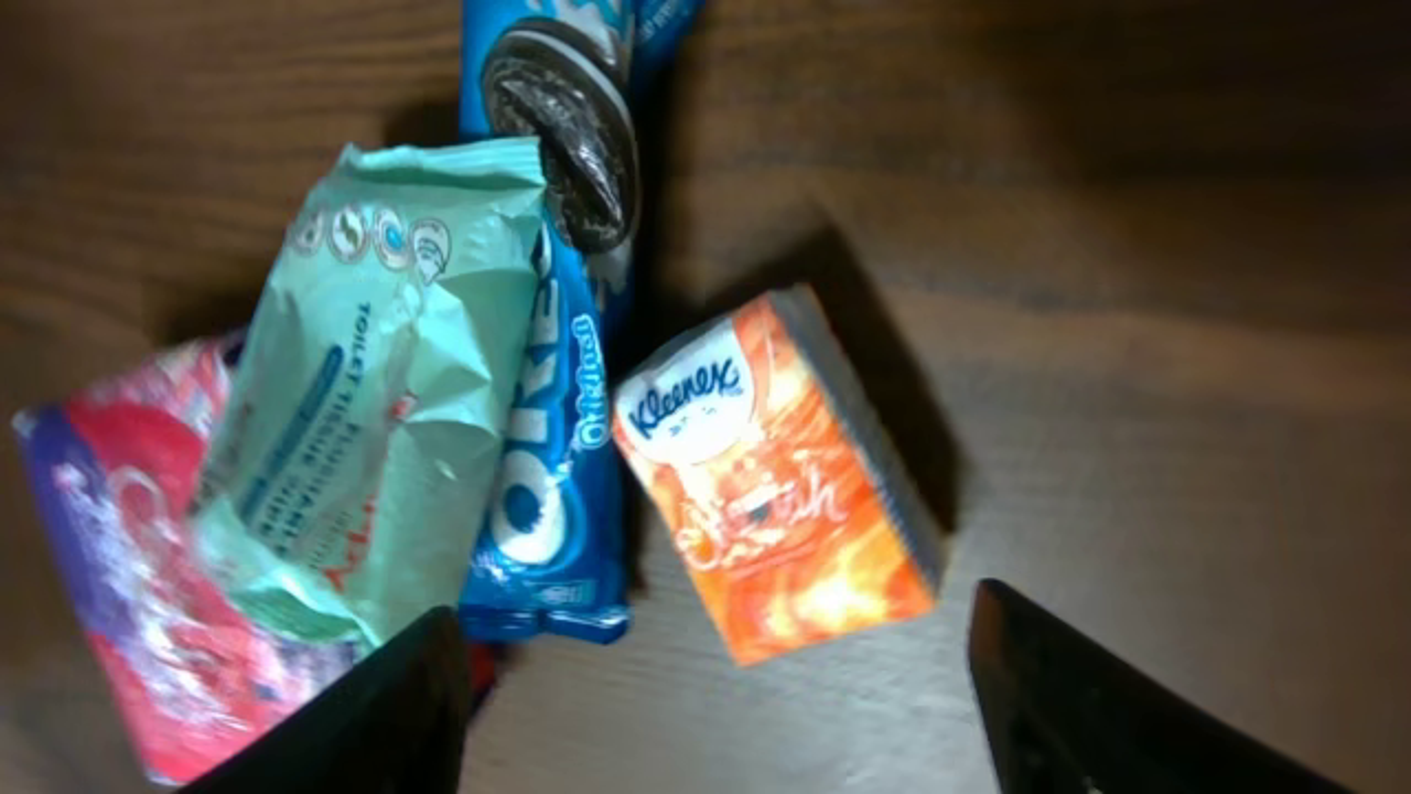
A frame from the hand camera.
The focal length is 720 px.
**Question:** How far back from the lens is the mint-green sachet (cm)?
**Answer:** ~15.6 cm

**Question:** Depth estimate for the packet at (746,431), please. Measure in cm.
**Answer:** ~14.9 cm

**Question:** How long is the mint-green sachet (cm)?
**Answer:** ~10.9 cm

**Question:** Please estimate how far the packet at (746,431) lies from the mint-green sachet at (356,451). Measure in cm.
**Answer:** ~8.6 cm

